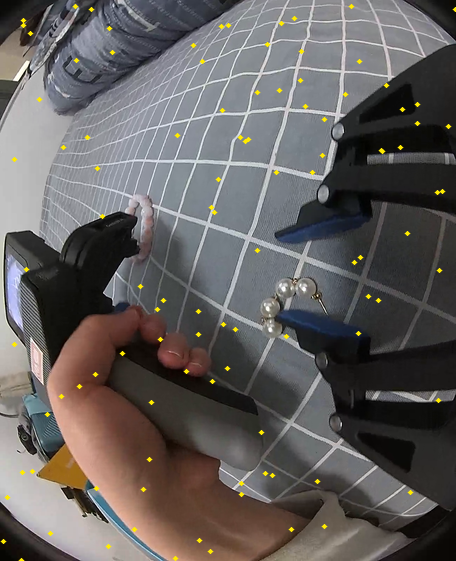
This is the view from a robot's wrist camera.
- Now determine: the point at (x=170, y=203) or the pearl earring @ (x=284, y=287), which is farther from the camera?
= point at (x=170, y=203)
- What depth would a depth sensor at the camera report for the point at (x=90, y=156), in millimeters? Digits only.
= 434
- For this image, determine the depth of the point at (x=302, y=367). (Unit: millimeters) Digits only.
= 110
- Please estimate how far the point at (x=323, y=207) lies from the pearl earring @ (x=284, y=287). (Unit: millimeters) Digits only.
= 49
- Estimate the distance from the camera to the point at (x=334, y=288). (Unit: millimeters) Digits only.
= 103
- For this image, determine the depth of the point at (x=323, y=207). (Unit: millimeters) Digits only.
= 80
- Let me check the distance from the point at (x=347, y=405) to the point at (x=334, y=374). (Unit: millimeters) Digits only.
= 16
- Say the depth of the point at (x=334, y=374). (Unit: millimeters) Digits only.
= 68
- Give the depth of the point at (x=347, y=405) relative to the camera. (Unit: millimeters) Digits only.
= 63
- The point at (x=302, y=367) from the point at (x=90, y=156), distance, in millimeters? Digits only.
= 649
